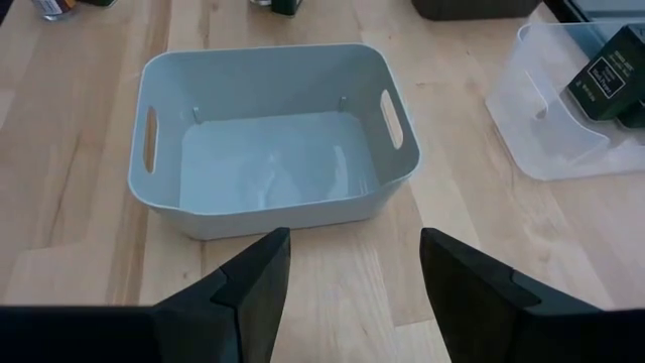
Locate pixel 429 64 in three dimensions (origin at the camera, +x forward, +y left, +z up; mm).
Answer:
(398, -129, 146)

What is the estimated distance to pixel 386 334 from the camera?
0.242 metres

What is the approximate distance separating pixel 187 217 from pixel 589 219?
0.354 m

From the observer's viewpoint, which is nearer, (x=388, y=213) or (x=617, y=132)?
(x=388, y=213)

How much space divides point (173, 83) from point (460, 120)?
28.8 centimetres

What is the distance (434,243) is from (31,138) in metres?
0.373

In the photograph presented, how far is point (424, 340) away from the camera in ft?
0.796

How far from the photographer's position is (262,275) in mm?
73

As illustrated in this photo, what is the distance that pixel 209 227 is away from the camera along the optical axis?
236 mm

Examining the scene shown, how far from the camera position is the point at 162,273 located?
25.1cm

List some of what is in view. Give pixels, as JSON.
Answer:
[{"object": "silvery tin", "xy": [54, 7]}]

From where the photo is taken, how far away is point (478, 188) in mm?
314

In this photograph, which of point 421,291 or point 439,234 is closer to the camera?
point 439,234

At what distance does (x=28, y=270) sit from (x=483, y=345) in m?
0.313

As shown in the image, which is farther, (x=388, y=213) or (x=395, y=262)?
(x=388, y=213)

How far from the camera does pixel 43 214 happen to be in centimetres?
26.6

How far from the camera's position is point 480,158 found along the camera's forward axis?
13.08 inches

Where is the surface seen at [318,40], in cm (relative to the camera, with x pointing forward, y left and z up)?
(40.2, 0.7, 17.6)
